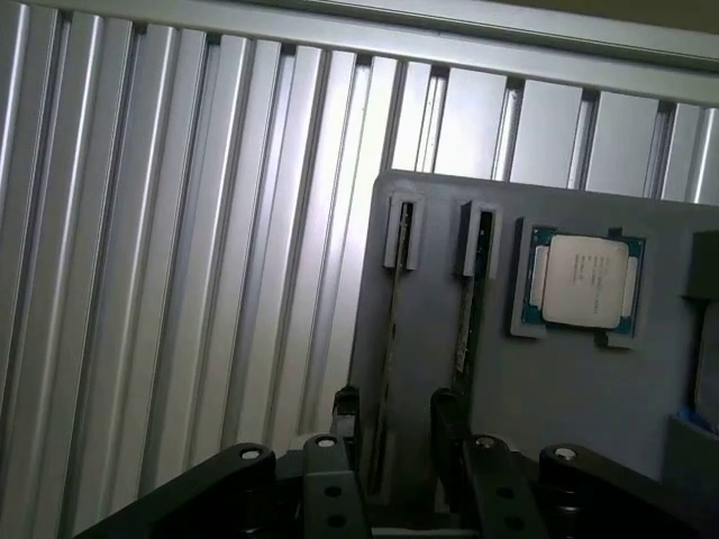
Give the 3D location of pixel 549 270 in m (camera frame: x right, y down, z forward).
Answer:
(0.090, -0.002, 0.207)

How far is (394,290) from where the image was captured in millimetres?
205

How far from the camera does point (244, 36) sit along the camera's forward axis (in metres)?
0.23

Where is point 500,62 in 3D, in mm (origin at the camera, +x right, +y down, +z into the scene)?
(73, -110, 227)

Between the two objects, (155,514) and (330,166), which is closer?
(155,514)

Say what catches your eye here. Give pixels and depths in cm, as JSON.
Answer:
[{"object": "ram", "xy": [390, 337], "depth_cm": 22.1}, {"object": "square processor chip", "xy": [586, 282], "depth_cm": 20.6}, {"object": "grey holder", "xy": [562, 404], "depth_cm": 22.1}]

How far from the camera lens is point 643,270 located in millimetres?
209

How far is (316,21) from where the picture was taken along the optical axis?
0.750ft

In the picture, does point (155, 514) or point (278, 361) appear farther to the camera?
point (278, 361)

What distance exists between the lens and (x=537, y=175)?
227mm

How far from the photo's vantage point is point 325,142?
0.23 metres

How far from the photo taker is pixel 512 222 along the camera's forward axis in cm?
22.0

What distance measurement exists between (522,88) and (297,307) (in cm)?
16.4

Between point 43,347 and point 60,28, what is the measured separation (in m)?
0.17

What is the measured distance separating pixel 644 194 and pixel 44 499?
13.93 inches

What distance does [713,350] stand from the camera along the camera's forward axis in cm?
20.3

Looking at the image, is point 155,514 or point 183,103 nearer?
point 155,514

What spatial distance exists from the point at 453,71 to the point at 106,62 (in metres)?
0.18
